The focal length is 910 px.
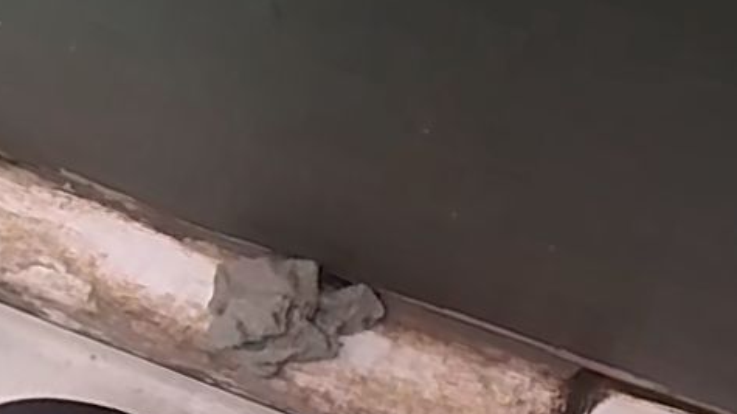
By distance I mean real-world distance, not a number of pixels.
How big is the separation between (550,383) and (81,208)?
260mm

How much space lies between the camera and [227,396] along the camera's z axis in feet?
1.429

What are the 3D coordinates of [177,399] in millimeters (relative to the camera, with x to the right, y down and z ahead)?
(-91, 92, 432)

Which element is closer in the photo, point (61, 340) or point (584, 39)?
point (61, 340)

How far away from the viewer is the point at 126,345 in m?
0.457

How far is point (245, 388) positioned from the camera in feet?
1.492

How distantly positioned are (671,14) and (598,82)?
5.0 centimetres

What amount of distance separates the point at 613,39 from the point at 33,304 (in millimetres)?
332

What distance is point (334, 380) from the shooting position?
0.459m

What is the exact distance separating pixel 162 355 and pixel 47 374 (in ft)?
0.187

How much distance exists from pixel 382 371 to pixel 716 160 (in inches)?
7.90

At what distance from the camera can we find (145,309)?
46.3 cm

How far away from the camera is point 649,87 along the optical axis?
478 millimetres

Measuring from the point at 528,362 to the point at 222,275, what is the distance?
0.529ft

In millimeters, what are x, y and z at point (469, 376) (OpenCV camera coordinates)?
(51, 86, 464)

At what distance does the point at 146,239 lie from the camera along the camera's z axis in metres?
0.472

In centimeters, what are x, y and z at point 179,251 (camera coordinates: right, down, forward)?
(-9.9, 2.4, 47.1)

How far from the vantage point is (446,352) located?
46.6 cm

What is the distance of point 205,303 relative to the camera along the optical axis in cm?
46.2
